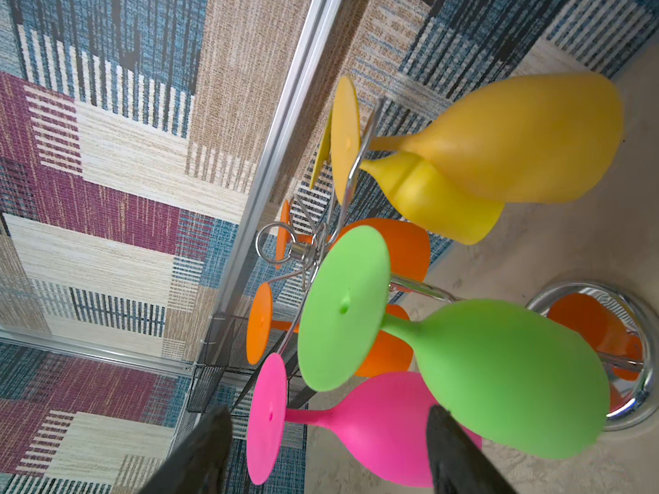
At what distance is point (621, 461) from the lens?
29.5 cm

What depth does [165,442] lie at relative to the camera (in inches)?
35.00

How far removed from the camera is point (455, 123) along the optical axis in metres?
0.199

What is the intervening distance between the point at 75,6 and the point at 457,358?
20.96 inches

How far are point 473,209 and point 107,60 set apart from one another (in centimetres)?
48.5

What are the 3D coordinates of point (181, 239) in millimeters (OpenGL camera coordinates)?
(-304, 15, -634)

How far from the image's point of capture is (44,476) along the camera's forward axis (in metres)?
0.747

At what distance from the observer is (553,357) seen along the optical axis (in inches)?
6.55

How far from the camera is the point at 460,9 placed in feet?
1.267

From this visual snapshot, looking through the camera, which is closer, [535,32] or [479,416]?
[479,416]

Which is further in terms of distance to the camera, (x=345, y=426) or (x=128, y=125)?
(x=128, y=125)

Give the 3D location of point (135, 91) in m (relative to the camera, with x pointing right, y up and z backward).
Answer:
(-0.274, 0.205, -0.434)

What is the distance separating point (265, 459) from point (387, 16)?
1.503 ft

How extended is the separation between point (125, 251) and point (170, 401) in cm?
53.8

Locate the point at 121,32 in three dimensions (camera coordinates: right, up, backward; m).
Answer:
(-0.262, 0.252, -0.387)

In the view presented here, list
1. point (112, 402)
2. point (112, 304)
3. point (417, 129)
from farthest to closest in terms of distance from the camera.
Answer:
point (112, 402)
point (112, 304)
point (417, 129)

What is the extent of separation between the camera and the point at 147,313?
0.810 m

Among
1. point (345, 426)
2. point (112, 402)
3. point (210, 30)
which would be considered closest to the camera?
point (345, 426)

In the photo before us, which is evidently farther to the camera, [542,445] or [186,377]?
[186,377]

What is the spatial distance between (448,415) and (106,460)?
3.511 ft

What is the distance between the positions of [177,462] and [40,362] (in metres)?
1.153

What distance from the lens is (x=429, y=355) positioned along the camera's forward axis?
0.540 feet

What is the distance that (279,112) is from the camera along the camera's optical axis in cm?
40.6
